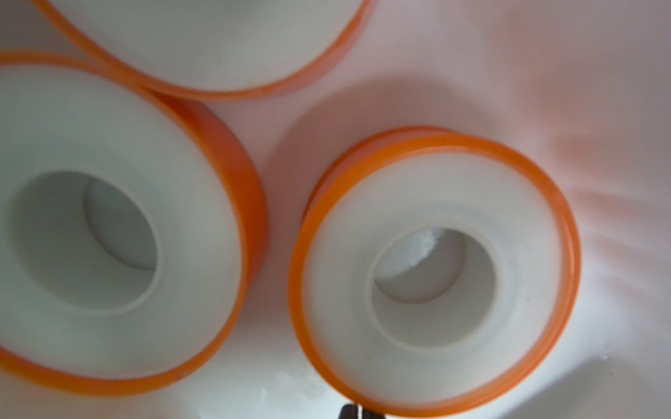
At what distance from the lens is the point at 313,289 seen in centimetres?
7.4

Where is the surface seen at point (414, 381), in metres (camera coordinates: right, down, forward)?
(0.020, 0.041, 0.077)

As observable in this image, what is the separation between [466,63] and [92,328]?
0.355 ft

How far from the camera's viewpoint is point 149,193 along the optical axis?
0.242 feet

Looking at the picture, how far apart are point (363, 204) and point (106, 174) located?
0.175 ft

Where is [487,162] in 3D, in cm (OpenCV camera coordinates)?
(3.2, -0.9, 6.5)

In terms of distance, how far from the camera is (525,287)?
7.1 cm

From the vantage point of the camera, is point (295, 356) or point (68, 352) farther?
point (295, 356)

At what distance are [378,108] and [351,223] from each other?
0.03m

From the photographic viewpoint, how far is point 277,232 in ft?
0.32

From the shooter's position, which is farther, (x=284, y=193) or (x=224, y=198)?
(x=284, y=193)

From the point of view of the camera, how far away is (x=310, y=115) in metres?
0.09

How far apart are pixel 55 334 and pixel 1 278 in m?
0.01

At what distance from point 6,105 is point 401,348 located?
9.3 centimetres

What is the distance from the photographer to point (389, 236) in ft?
0.23

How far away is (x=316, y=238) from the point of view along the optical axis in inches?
2.81

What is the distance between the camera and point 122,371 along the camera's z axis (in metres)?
0.08

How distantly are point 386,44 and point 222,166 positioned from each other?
0.05m

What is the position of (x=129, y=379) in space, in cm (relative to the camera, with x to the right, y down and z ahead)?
(-5.0, 3.9, 8.3)

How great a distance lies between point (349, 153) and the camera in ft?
0.28
